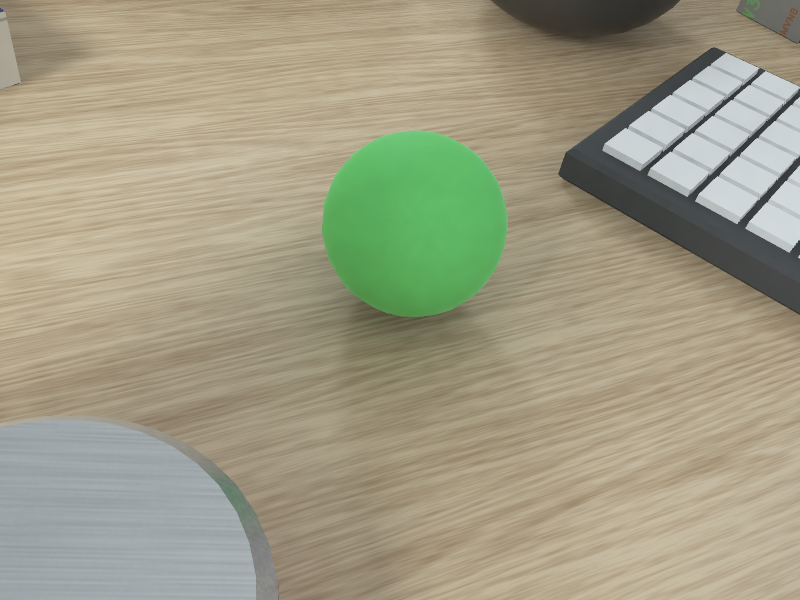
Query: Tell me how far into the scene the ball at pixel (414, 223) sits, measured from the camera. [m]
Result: 0.20 m
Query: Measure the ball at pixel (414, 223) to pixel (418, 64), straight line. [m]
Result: 0.17 m
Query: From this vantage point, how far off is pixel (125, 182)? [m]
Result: 0.26 m
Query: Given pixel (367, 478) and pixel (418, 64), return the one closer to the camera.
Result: pixel (367, 478)
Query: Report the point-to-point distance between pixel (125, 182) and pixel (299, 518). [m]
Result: 0.14 m
